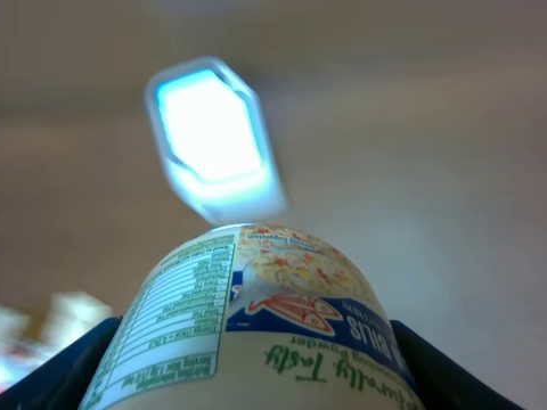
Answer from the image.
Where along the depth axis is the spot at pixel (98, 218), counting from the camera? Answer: 43.4 centimeters
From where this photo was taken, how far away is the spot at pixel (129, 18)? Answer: 36.2 centimeters
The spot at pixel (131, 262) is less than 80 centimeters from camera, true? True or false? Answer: True
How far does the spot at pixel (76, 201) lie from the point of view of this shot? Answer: 44.8 centimeters
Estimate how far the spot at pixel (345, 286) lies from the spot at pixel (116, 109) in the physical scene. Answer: 48.1 centimeters
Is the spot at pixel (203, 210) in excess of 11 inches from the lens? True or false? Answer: True
